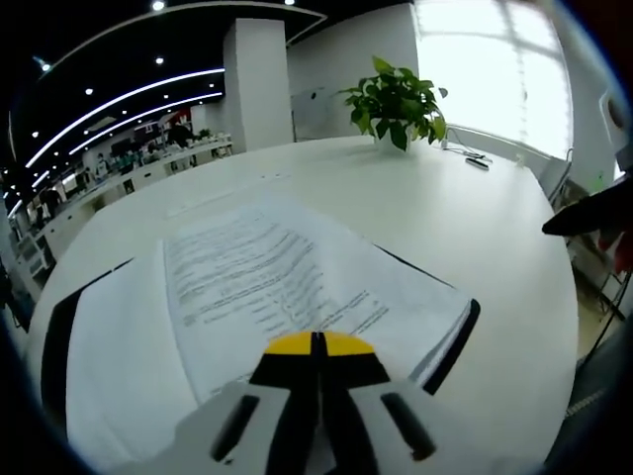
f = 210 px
| point-to-point distance the surface at (190,277)–the surface at (207,77) | 6.53 metres. |
| dist the surface at (197,89) to the surface at (261,115) | 4.53 metres. |
| far object the surface at (197,89) vs the surface at (241,105) | The surface at (197,89). |
| further back: the surface at (190,277) or the surface at (207,77) | The surface at (207,77). |
| depth at the surface at (303,352) | 0.08 metres. |
| measured depth of the surface at (465,192) | 0.35 metres. |
| depth reading for the surface at (261,115) | 2.35 metres. |
